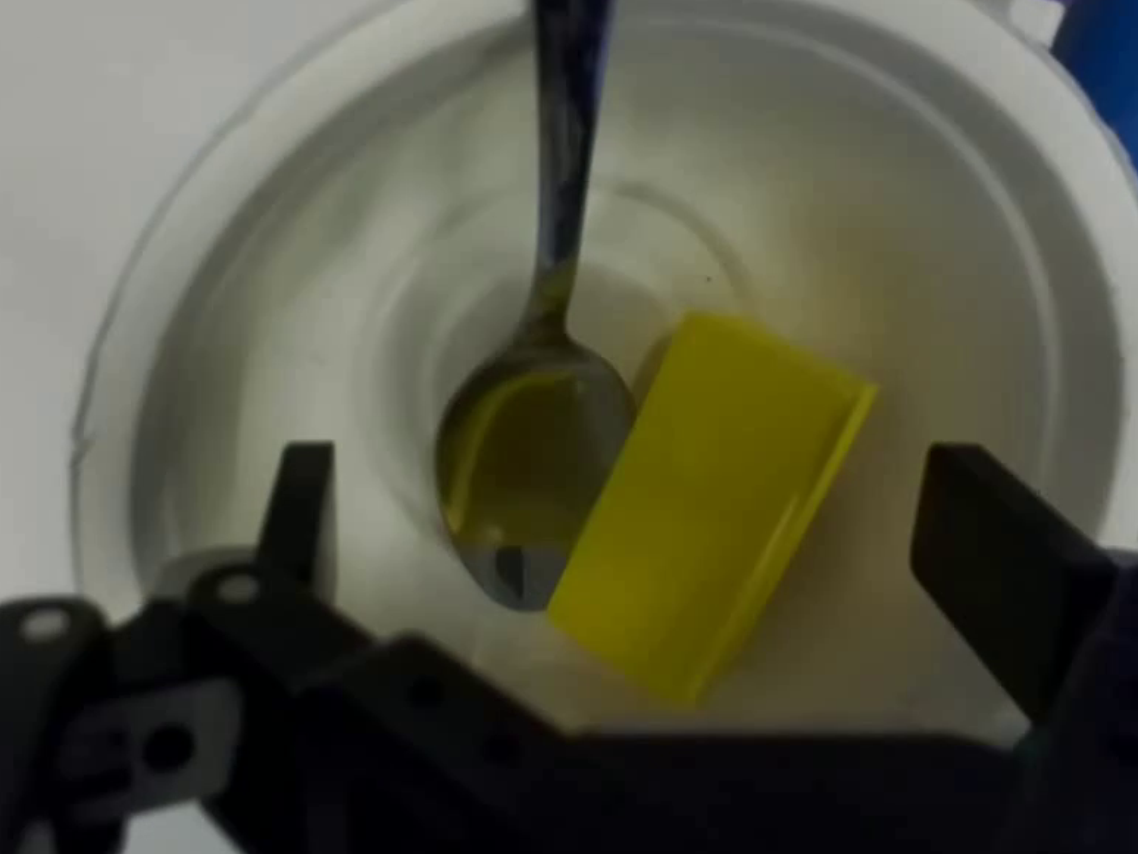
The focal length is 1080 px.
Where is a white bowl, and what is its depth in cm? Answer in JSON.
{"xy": [866, 185], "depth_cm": 16.1}
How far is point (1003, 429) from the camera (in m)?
0.17
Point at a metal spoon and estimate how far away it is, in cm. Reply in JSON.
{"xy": [540, 413], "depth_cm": 17.7}
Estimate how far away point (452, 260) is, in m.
0.18
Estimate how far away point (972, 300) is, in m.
0.16
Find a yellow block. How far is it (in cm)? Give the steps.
Position in the image: (749, 421)
Edges: (618, 670), (786, 343)
Apparent size = √((786 − 618)² + (670 − 343)²) = 368 px
Actual size ≈ 6.1 cm
Depth = focal length × actual size ÷ apparent size = 1080 × 6.1 ÷ 368 = 17.9 cm
